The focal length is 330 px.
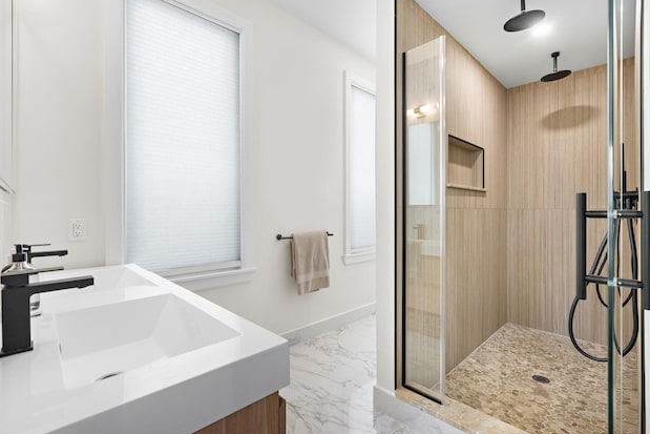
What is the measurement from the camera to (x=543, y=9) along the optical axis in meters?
1.75

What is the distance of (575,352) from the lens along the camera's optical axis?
243 cm

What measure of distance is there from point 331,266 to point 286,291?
55 cm

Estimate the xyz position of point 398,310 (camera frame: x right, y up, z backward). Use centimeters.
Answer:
(39, -50, -175)

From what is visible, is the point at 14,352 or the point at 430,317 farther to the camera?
the point at 430,317

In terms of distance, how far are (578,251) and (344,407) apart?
142 cm

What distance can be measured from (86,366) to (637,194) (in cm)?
174

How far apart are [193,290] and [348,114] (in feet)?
6.56

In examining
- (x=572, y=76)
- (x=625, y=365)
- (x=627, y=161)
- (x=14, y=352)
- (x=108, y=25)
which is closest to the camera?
(x=14, y=352)

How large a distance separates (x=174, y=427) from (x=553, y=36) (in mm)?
2550

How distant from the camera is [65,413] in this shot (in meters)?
0.44

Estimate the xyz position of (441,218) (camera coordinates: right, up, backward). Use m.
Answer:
(0.59, -0.01, -1.66)

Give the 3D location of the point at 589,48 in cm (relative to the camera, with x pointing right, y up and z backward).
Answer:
(166, 106, -205)

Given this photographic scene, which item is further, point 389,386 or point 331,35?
point 331,35

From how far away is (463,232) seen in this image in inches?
87.8

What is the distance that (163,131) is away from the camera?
6.38ft

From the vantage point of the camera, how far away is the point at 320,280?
269cm

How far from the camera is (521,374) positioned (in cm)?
215

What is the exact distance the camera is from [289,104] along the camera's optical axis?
8.37 ft

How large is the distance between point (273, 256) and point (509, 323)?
6.86 feet

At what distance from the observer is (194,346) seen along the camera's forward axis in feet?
2.84

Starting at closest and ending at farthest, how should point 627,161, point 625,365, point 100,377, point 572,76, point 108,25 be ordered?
point 100,377 < point 625,365 < point 108,25 < point 627,161 < point 572,76

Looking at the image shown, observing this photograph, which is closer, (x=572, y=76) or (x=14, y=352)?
(x=14, y=352)
